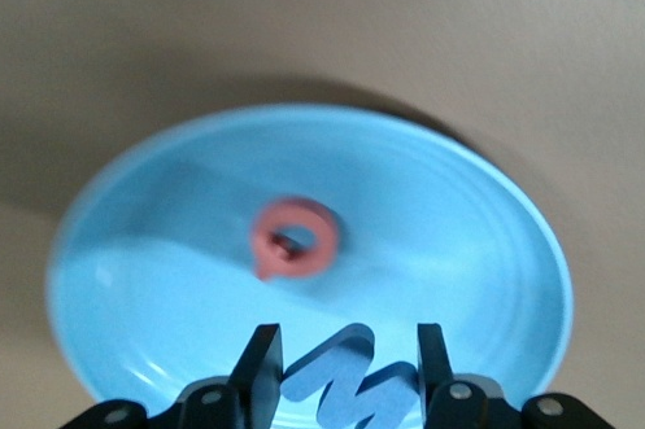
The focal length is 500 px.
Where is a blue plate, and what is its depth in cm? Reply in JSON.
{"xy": [158, 301], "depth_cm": 20.5}
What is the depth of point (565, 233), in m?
0.200
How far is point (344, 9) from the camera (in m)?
0.158
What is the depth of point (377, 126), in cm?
15.9
